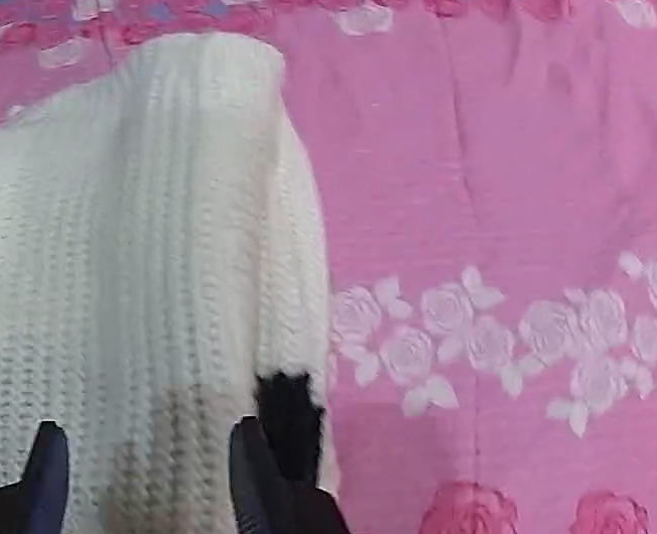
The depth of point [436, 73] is 12.9 inches.
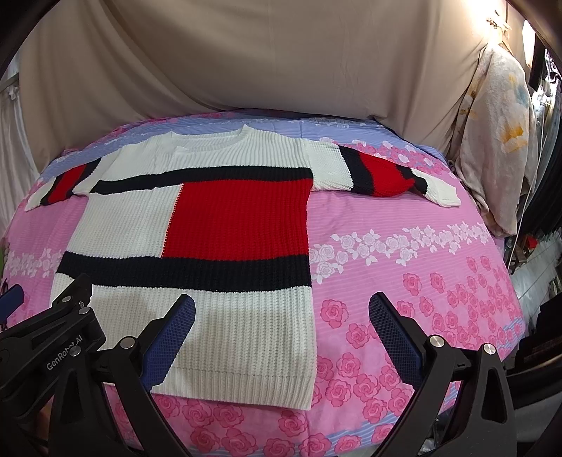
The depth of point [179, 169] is 13.8 inches.
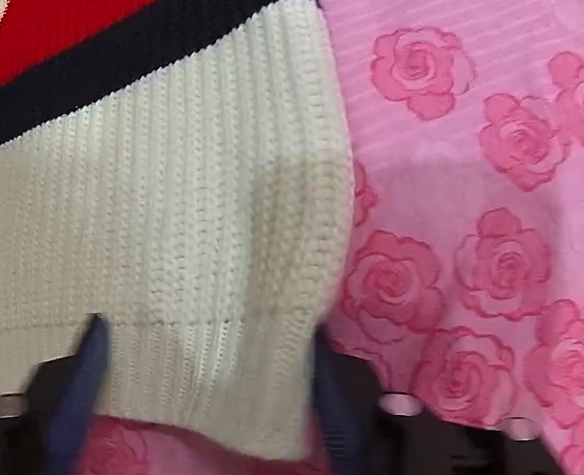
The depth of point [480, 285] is 4.8 inches.
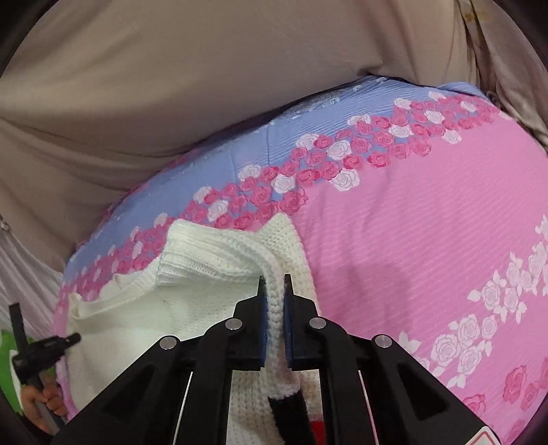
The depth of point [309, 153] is 11.3 inches.
